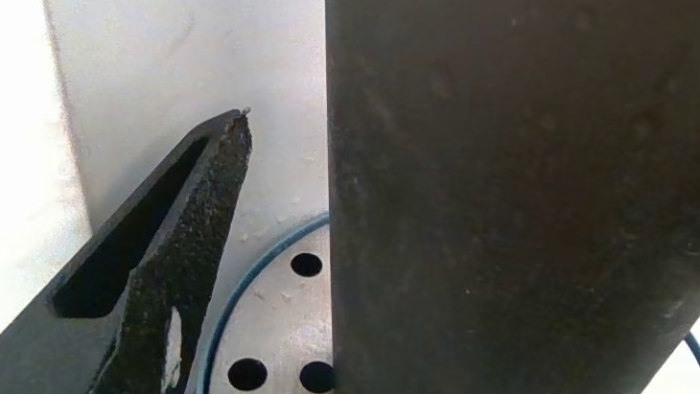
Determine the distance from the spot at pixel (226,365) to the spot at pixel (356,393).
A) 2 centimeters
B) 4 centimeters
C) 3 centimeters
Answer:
B
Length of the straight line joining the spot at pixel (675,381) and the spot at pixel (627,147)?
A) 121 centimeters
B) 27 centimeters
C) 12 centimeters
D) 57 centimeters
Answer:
C
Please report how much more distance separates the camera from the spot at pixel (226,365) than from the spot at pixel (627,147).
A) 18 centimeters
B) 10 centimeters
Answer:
B
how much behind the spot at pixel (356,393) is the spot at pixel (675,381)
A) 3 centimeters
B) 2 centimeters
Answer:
A
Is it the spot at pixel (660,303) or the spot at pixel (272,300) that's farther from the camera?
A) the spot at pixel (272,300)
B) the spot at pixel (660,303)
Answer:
A
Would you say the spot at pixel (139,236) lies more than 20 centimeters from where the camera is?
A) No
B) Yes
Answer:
A
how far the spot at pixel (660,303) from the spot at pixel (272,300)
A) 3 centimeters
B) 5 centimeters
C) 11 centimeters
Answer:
C
